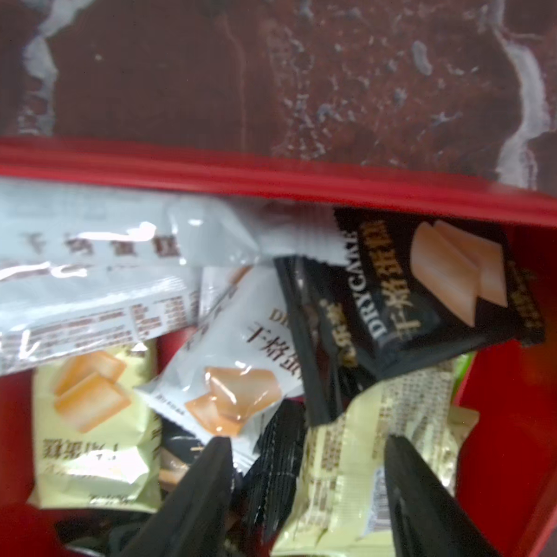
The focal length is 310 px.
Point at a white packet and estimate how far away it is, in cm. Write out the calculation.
Location: (222, 385)
Opposite edges: (199, 325), (280, 401)
Size in pixels = √((280 - 199)² + (401 - 325)²) = 111 px
Actual size ≈ 3.7 cm
Distance from the camera = focal length × actual size / size in pixels = 310 × 3.7 / 111 = 10.3 cm
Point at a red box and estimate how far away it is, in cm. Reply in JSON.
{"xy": [547, 393], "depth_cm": 9.7}
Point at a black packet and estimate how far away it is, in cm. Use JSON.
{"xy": [377, 326], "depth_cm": 7.8}
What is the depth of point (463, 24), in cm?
9.8
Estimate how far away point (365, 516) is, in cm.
10.5
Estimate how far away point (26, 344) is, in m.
0.096
